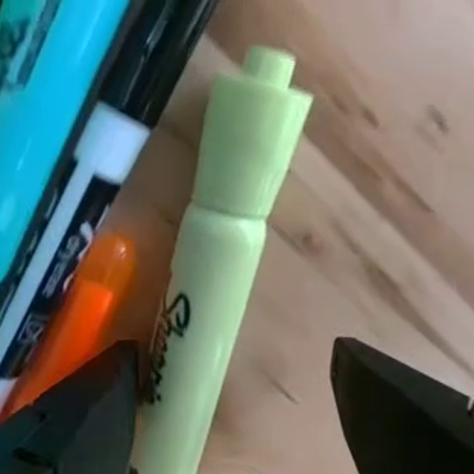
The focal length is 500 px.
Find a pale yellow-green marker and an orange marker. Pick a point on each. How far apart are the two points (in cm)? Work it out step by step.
Pale yellow-green marker: at (257, 111), depth ~ 8.6 cm
Orange marker: at (105, 271), depth ~ 10.0 cm
Difference across the image ~ 4.0 cm
Depth difference = 10.0 - 8.6 = 1.4 cm
Straight-line distance = sqrt(difference across the image**2 + depth difference**2) = sqrt(4.0**2 + 1.4**2) = 4.2 cm
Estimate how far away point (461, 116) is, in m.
0.10
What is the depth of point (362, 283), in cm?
11.6
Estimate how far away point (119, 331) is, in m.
0.11
